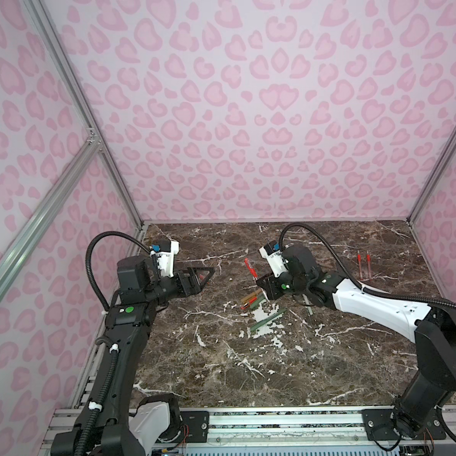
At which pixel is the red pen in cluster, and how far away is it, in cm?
(245, 305), 97.2 cm
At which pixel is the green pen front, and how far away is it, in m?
(282, 311), 0.960 m
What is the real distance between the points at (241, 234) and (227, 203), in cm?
14.8
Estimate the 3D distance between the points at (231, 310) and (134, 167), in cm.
63.6
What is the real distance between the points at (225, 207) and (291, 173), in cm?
31.8
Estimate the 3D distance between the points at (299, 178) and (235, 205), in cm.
29.1
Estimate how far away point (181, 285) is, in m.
0.674
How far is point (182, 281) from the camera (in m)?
0.673
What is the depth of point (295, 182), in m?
1.122
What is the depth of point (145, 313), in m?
0.572
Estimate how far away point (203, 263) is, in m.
1.095
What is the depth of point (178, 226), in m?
1.223
